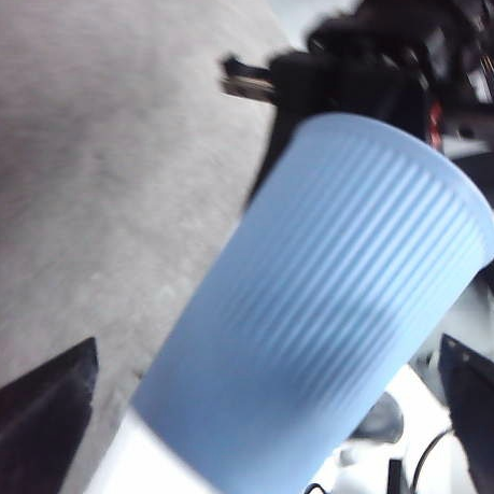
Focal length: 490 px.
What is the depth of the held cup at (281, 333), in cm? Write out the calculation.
Real size ≈ 10.2 cm
Opposite edges: (180, 457), (432, 149)
Apparent size = sqrt((432 - 180)^2 + (457 - 149)^2) = 398 px
Distance from the camera = focal length * real size / apparent size = 490 * 10.2 / 398 = 12.6 cm
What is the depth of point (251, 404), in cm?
12.6
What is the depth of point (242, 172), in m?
0.525
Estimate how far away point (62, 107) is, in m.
0.360
